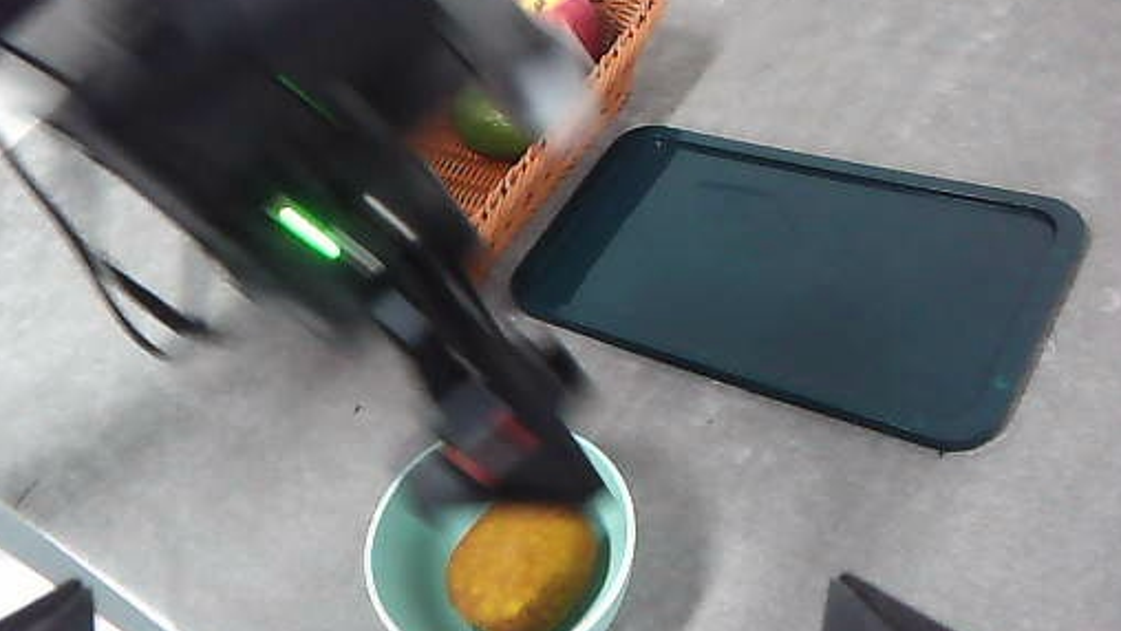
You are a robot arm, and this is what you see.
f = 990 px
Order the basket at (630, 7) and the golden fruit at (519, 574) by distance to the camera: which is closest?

The golden fruit, I think.

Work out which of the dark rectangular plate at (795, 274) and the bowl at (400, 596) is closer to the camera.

Looks like the bowl.

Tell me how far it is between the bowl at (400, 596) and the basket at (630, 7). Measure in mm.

Around 413 mm, point to point.

